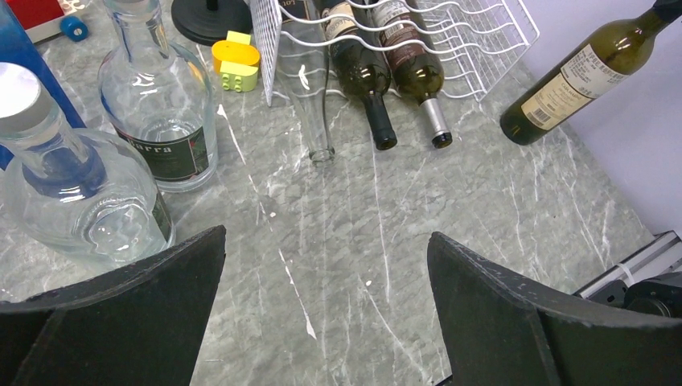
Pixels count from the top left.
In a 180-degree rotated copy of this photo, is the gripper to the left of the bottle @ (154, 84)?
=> yes
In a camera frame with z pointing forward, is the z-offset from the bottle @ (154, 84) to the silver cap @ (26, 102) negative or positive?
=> negative
